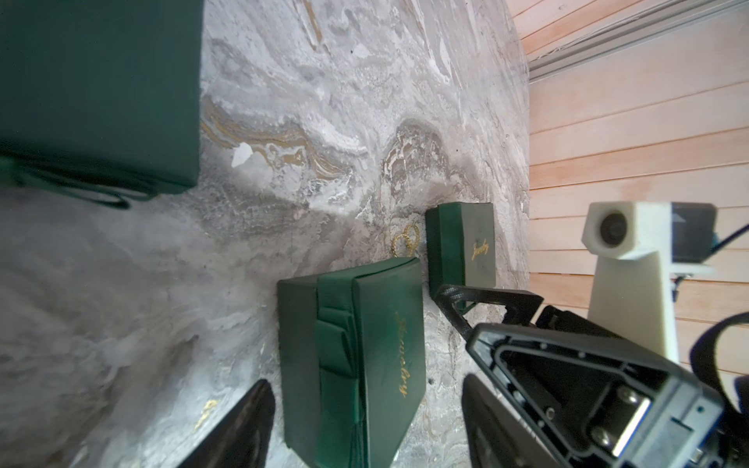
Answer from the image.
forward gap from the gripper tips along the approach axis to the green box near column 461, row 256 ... 12 centimetres.
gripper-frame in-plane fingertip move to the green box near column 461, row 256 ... 8 centimetres right; 2 centimetres down.
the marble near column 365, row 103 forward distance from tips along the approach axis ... 14 centimetres.
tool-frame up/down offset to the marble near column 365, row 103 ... 8 centimetres up.
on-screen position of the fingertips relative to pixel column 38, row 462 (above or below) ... Above.
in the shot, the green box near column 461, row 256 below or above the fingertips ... Above.
